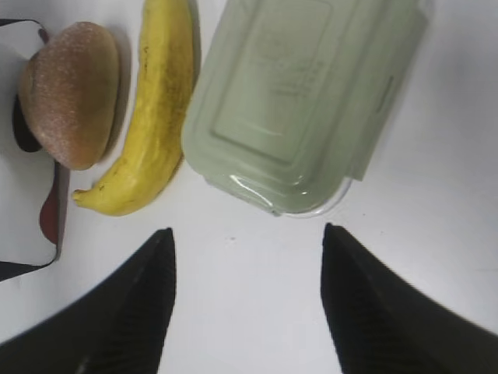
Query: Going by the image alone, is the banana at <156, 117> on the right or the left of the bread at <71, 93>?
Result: right
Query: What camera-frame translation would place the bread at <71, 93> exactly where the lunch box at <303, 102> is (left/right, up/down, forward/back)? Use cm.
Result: 15.3 centimetres to the right, 2.1 centimetres down and 8.5 centimetres back
